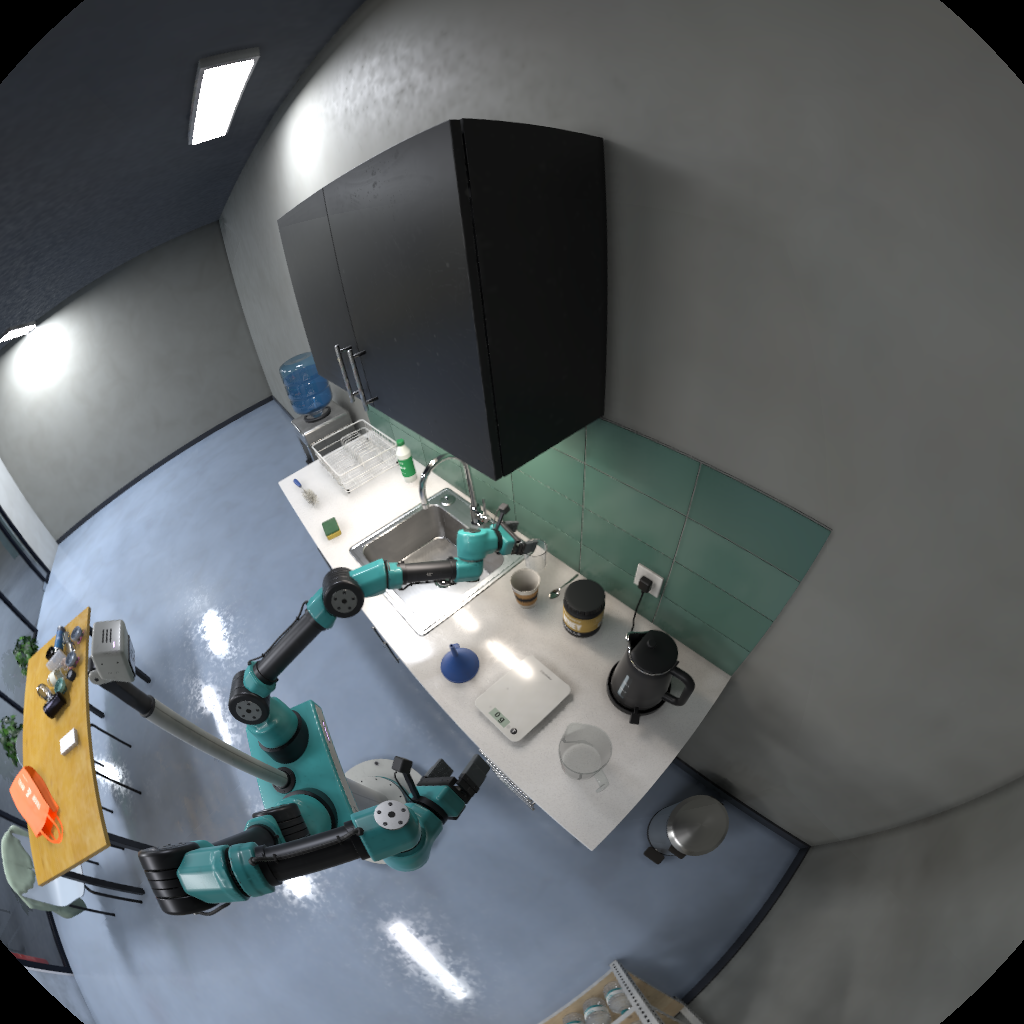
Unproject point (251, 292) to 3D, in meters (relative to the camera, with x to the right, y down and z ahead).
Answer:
(-2.823, -2.379, 3.264)

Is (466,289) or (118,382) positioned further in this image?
(118,382)

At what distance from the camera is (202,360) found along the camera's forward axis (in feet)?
13.600

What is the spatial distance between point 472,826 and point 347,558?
51.64 inches

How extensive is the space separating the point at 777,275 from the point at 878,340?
182 mm

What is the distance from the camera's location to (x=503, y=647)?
1.141 m

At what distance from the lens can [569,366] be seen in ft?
2.361

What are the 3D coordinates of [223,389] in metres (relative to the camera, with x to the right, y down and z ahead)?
(-4.157, -1.765, 4.574)

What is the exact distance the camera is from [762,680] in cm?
88.9

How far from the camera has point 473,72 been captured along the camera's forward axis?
51.1 cm

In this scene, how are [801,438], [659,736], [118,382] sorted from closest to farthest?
[801,438]
[659,736]
[118,382]

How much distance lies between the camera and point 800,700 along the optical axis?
80.2 cm

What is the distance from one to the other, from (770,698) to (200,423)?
21.773ft

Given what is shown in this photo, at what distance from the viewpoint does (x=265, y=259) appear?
2318mm

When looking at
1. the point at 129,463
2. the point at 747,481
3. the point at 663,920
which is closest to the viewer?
the point at 747,481

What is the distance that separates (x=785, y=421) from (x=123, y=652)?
46.70 inches

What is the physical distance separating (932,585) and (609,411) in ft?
2.556

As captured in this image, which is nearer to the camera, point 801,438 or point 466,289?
point 466,289

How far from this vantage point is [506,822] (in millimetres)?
1421

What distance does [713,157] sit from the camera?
15.26 inches

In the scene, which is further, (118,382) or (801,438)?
(118,382)

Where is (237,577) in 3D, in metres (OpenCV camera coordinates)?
(-2.157, 0.515, 2.625)

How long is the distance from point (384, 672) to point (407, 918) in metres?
1.334
